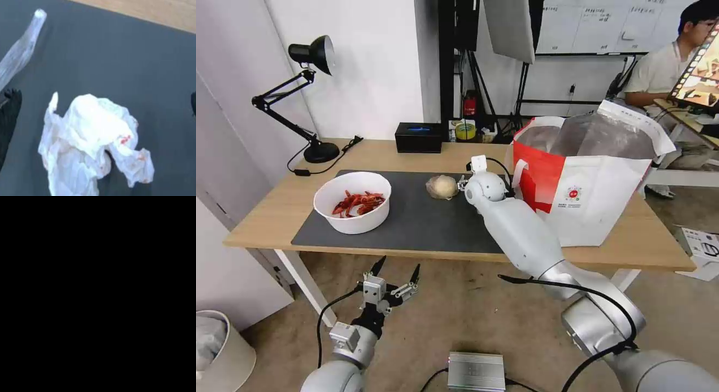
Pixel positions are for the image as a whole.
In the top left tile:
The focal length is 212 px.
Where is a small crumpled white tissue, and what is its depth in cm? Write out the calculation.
Position in the image: (90, 149)
Endpoints: (46, 169), (137, 141)
Span in the image = sqrt((137 - 46)^2 + (169 - 141)^2) = 95 px
Real span ≈ 4.9 cm
Distance from the camera = focal length * real span / span in the image = 212 * 4.9 / 95 = 10.9 cm
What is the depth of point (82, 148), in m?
0.118
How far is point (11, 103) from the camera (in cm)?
11.1
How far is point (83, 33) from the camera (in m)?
0.186
